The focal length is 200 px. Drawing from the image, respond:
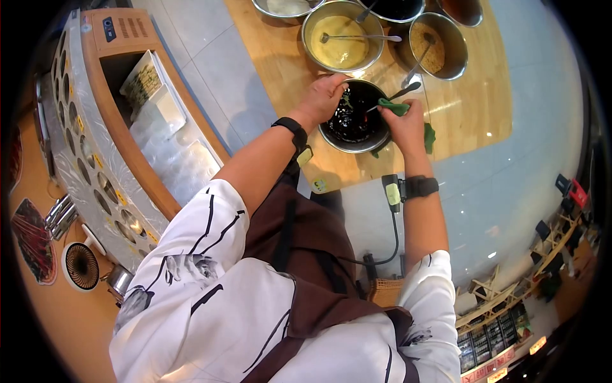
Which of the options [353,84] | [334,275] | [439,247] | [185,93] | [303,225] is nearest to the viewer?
[439,247]

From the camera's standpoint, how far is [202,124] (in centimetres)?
91.6

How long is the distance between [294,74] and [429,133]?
1.233ft

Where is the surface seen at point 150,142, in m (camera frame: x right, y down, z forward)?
(-0.829, -0.223, 0.766)

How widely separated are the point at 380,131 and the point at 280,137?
0.827 feet

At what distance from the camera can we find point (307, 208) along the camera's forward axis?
62.2 centimetres

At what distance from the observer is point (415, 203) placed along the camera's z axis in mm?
294

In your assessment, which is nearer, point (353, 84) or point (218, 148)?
point (353, 84)

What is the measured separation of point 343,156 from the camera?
52.5 centimetres

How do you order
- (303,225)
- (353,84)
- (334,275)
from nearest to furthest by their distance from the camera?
(334,275) < (353,84) < (303,225)

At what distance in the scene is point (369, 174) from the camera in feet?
1.78

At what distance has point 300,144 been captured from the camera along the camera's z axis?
0.33 m

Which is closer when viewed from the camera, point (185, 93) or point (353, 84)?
point (353, 84)

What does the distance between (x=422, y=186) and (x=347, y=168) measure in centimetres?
27.4

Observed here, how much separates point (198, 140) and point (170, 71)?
481mm

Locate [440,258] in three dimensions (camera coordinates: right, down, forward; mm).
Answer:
(208, 115, 242)

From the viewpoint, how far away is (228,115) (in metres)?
1.01

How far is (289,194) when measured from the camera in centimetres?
63.6

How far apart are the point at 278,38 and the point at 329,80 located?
0.647 feet

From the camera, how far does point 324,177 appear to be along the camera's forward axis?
0.57m

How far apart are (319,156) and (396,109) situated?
25.4 centimetres

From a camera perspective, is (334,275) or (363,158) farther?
(363,158)

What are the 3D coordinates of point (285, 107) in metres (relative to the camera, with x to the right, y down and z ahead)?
(-0.055, -0.194, 0.462)
